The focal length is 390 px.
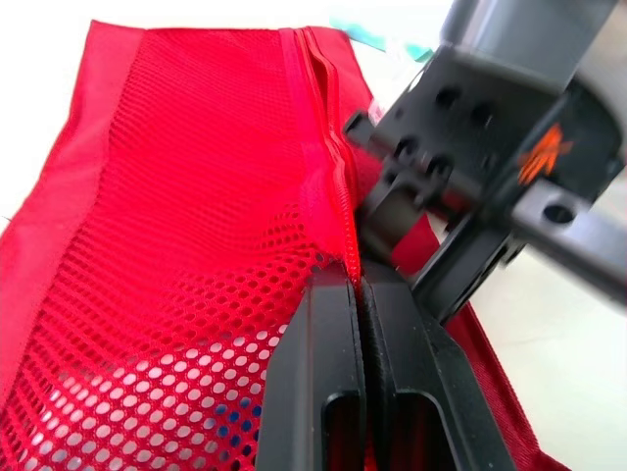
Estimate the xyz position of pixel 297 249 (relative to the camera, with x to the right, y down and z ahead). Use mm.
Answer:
(-6, 5, 124)

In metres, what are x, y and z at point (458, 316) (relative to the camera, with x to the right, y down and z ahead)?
(0.051, 0.029, 0.136)

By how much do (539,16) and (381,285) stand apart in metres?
0.065

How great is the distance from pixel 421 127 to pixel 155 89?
0.530ft

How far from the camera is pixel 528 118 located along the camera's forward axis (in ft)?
0.289

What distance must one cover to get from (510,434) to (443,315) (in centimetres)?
4.5

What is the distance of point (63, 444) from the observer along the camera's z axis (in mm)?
93

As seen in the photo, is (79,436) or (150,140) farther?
(150,140)

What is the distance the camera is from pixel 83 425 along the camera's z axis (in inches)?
3.75

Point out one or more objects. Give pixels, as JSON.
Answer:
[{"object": "zip", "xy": [344, 199]}]

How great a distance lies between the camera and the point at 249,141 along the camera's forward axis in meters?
0.182

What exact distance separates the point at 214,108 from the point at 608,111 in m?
0.166

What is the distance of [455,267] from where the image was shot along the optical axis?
9.8 centimetres

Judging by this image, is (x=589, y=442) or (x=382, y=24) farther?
(x=382, y=24)

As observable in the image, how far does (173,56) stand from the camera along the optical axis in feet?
0.738

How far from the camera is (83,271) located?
4.99 inches

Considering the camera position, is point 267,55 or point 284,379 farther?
point 267,55

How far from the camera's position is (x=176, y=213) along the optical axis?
0.146 meters
